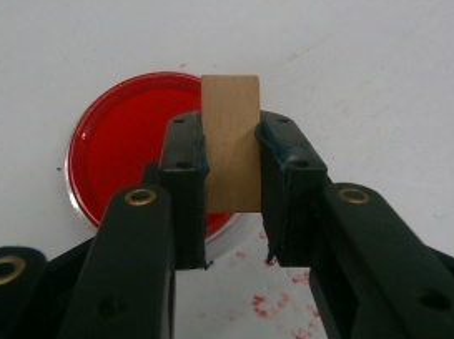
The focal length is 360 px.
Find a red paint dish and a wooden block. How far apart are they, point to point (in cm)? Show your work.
Red paint dish: pixel (120, 130), depth ≈ 15.1 cm
Wooden block: pixel (230, 92), depth ≈ 10.2 cm
Gap across the image ≈ 4.3 cm
Depth gap = 15.1 - 10.2 = 4.9 cm
Straight-line distance = √(gap across the image² + depth gap²) = √(4.3² + 4.9²) = 6.5 cm
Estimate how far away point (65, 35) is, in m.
0.18
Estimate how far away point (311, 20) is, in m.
0.18
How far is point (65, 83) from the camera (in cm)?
17.3
